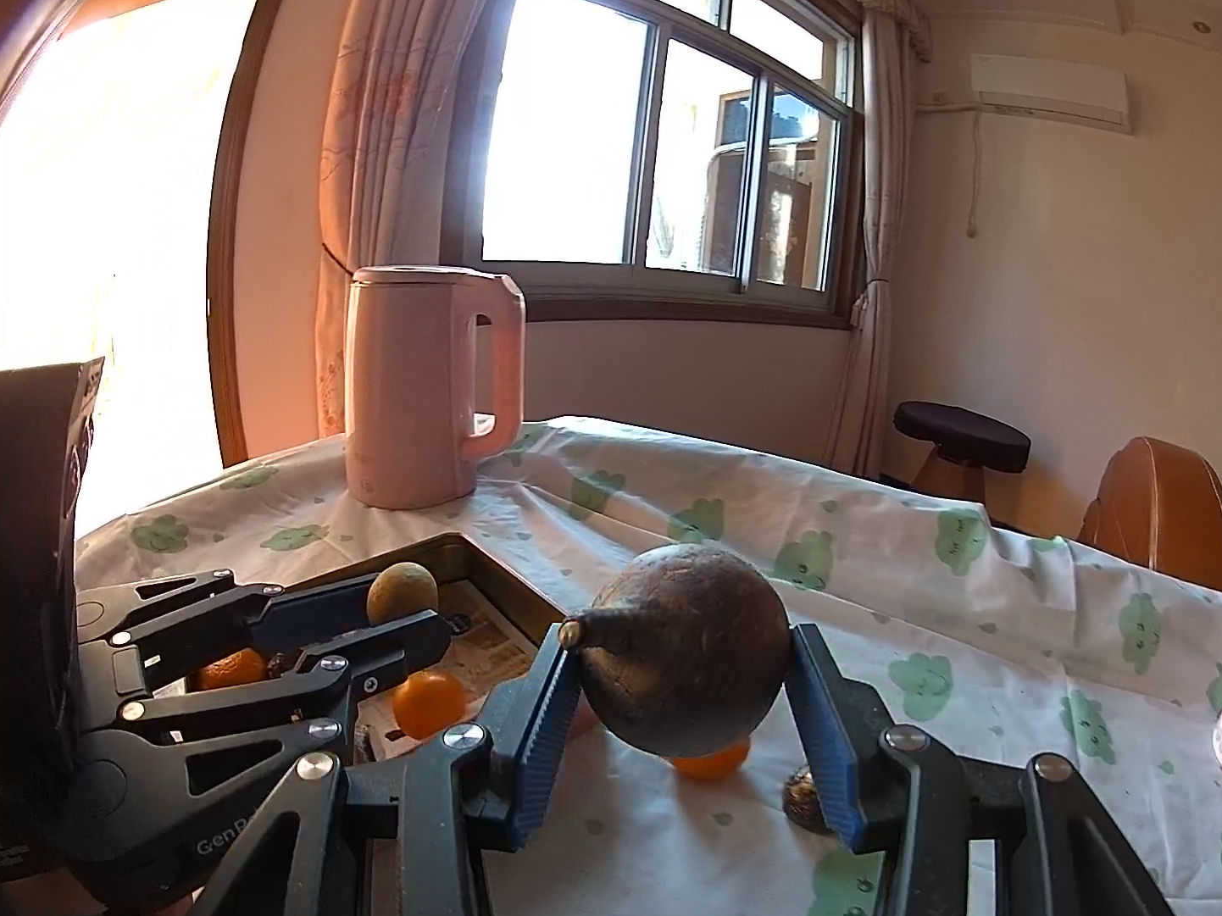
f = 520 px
(1) Width across the large dark brown round fruit near column 685, row 646, please. [centimetres]
Solution: Close to 4.4 centimeters.
(2) Tell me the distance from the viewpoint to the large dark brown round fruit near column 685, row 646. [centimetres]
Solution: It's roughly 9.4 centimeters from the lens.
(3) I'd like the distance from the camera to the dark stool. [centimetres]
Solution: Around 170.2 centimeters.
